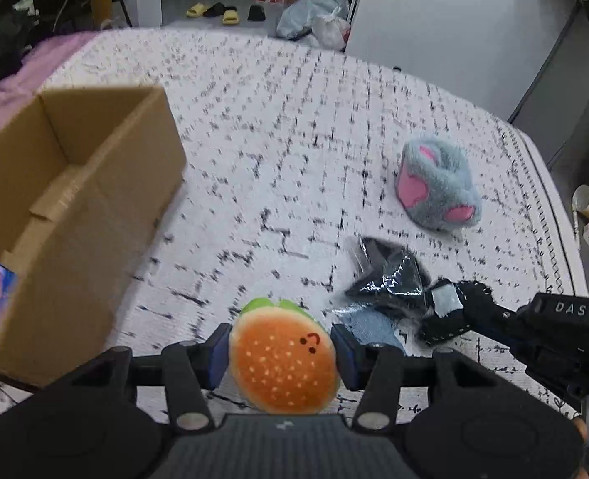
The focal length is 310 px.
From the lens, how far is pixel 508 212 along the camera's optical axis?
327 millimetres

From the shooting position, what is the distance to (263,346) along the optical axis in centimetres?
11.7

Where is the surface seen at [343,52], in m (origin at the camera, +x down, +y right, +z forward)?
(-0.914, 0.247, 1.304)

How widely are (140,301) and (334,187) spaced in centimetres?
19.7

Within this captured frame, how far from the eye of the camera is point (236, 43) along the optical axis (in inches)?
17.62

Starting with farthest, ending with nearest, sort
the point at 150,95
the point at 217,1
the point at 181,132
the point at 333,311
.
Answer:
the point at 217,1
the point at 181,132
the point at 333,311
the point at 150,95

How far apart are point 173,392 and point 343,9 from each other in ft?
5.33

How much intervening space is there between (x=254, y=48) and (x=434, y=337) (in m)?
0.48

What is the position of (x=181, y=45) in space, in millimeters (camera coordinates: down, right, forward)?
(-338, -189, 431)

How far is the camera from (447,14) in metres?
0.94

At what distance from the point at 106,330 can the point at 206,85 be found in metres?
0.33

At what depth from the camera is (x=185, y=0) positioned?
1.80m

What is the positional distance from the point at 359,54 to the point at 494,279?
1.34 m

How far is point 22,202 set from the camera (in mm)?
198

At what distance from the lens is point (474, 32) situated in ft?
3.15

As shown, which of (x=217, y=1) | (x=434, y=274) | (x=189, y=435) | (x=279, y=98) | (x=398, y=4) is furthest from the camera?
(x=217, y=1)

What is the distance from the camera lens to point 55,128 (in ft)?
0.69

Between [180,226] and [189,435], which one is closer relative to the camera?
[189,435]

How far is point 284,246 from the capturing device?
0.24 meters

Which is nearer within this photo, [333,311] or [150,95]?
[150,95]

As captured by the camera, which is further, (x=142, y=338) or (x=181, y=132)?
(x=181, y=132)

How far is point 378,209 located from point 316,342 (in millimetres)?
193

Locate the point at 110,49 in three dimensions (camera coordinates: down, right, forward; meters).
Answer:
(-0.359, -0.334, 0.417)
